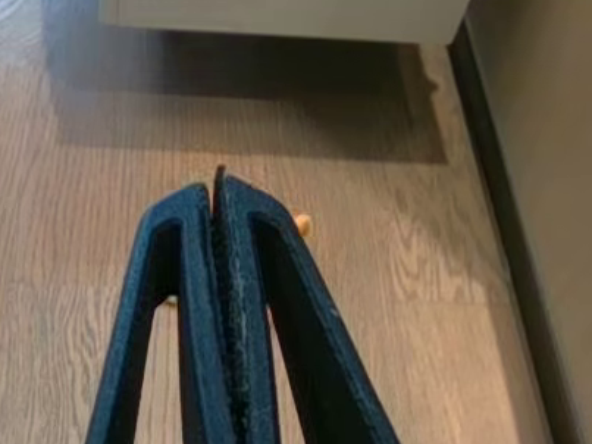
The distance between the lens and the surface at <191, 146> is 1055 millimetres.
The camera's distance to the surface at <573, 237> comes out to 906 millimetres.
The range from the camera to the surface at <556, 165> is 944 millimetres.
